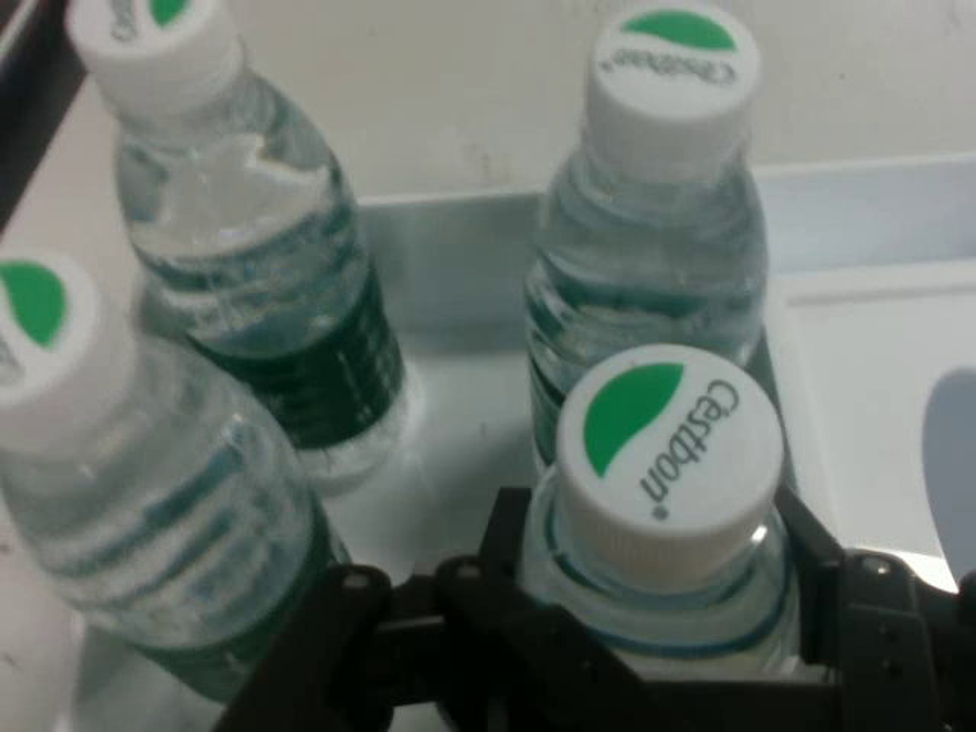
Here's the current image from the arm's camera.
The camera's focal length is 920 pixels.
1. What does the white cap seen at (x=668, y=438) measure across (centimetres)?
3.1
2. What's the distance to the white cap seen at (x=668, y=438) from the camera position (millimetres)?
135
